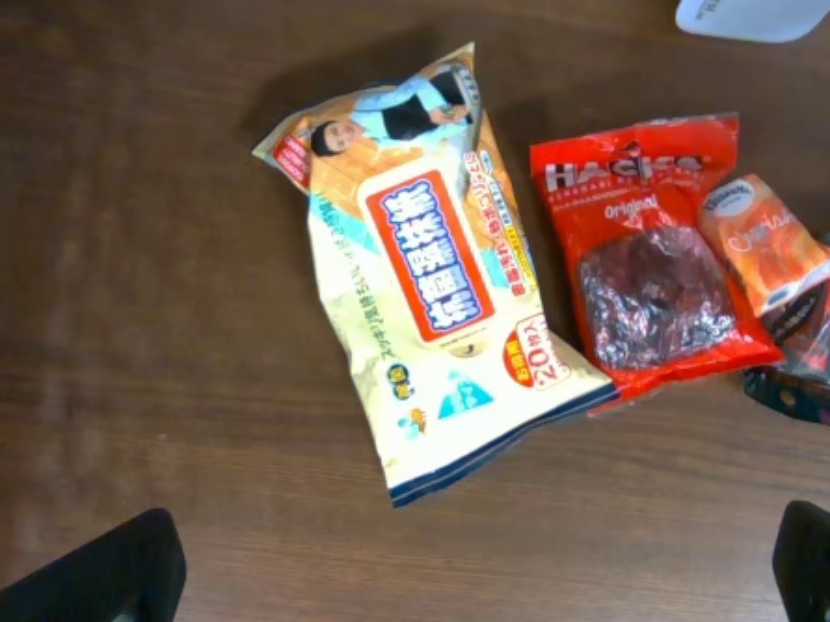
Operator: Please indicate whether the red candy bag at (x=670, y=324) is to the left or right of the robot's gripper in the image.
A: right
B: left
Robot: A: right
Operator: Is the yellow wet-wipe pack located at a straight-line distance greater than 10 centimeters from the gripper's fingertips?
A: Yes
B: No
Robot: A: Yes
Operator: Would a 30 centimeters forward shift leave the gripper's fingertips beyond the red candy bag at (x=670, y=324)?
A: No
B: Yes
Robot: B: Yes
